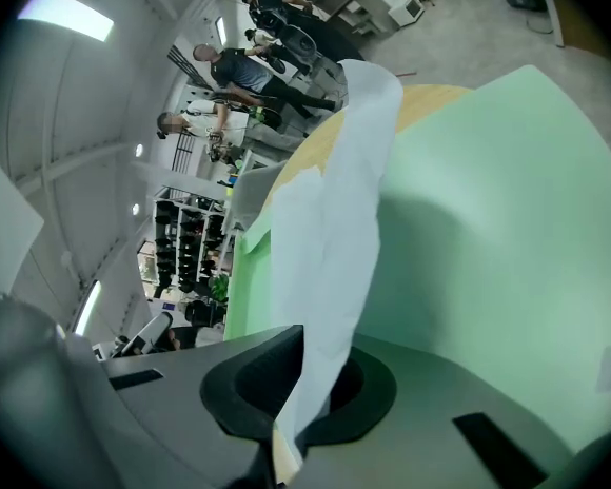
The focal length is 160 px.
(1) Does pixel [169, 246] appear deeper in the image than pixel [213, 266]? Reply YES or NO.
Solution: NO
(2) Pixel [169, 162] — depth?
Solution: about 16.8 feet
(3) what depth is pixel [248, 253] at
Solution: about 1.2 feet
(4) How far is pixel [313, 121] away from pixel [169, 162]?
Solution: about 22.4 feet
